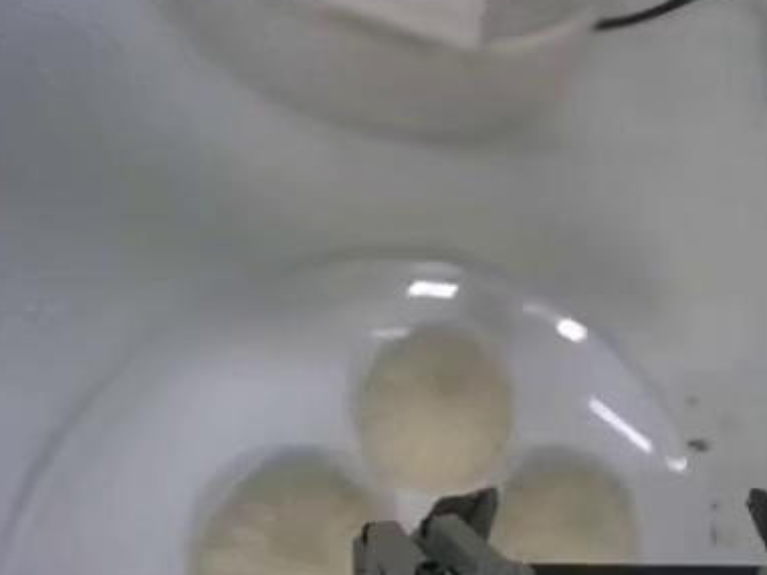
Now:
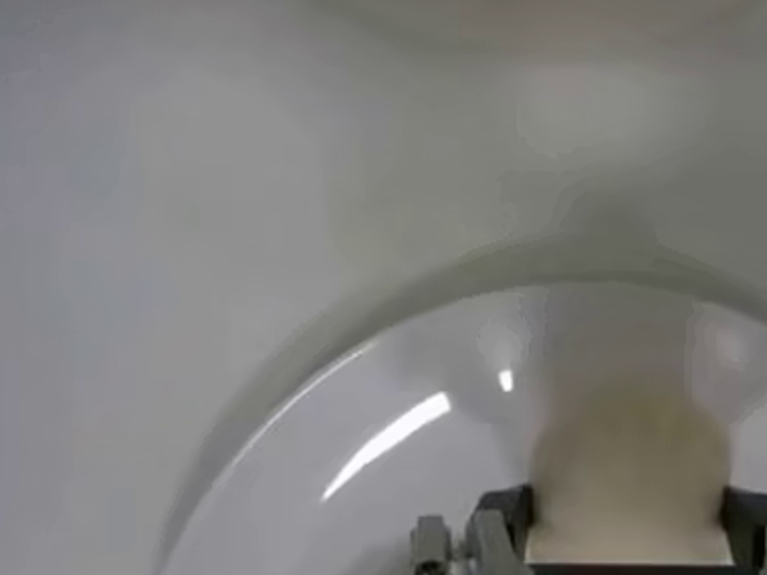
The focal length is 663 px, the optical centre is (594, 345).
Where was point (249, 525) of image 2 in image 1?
[195, 372]
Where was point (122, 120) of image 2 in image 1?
[125, 83]
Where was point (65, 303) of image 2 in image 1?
[50, 203]
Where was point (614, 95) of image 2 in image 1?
[497, 127]
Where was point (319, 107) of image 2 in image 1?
[284, 101]
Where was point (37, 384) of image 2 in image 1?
[11, 260]
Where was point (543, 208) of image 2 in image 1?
[443, 190]
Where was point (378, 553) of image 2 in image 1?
[296, 413]
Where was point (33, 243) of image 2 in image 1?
[30, 156]
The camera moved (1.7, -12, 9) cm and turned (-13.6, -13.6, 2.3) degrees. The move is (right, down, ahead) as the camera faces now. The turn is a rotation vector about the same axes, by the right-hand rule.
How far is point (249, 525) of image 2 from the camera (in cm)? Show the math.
Match in image 1: (195, 372)
Lens distortion: small
Corrected for the turn = (195, 372) rotated by (13.6, 13.6, -2.3) degrees = (380, 229)
Parallax in y = 229 - 525 = -296 px
Pixels from centre = 229 - 345 = -116 px
Depth = (focal length * move down - pixels from centre * move ahead) / parallax = (663 * (-12) - (-116) * 9) / (-296) = (-7956 - (-1044)) / (-296) = -6912 / (-296) = 23.4 cm
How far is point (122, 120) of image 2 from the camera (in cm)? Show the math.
Match in image 1: (125, 83)
Lens distortion: small
Corrected for the turn = (125, 83) rotated by (13.6, 13.6, -2.3) degrees = (279, -53)
Parallax in y = -53 - 120 = -173 px
Pixels from centre = -53 - 345 = -398 px
Depth = (focal length * move down - pixels from centre * move ahead) / parallax = (663 * (-12) - (-398) * 9) / (-173) = (-7956 - (-3582)) / (-173) = -4374 / (-173) = 25.3 cm
